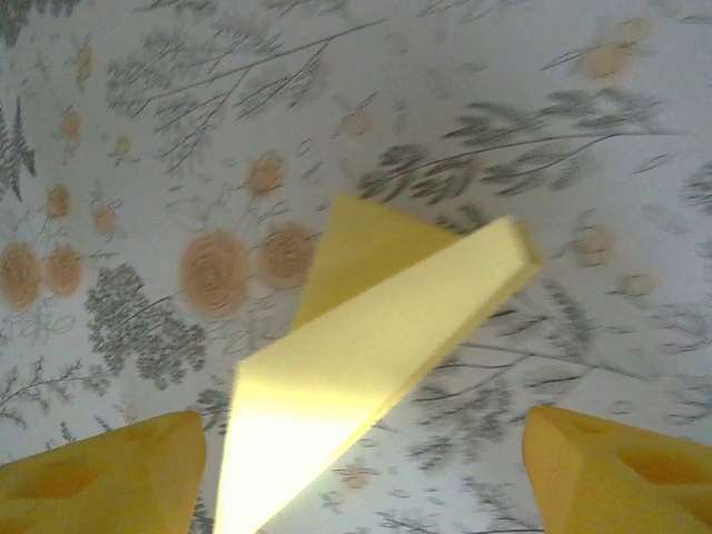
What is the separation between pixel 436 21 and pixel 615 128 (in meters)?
0.077

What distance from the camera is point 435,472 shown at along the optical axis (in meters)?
0.170

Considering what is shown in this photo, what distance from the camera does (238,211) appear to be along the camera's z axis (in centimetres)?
20.1

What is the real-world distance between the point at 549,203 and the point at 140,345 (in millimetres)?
205

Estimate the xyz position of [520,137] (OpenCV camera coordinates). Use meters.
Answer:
(0.058, -0.046, 0.155)

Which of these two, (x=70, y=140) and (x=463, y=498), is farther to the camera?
(x=70, y=140)

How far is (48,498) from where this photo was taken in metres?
0.059

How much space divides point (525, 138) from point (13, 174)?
0.289m

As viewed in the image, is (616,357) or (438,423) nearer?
(616,357)

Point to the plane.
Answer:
[357,367]

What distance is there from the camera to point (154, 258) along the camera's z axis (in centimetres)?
22.0

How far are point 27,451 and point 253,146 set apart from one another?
9.29 inches

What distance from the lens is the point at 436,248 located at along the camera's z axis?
16.2 cm

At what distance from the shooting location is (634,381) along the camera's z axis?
5.67 inches

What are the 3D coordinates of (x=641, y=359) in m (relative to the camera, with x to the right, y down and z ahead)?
(0.094, 0.031, 0.143)

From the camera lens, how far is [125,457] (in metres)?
0.070

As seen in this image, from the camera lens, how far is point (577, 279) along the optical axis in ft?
0.491

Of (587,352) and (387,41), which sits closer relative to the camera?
(587,352)
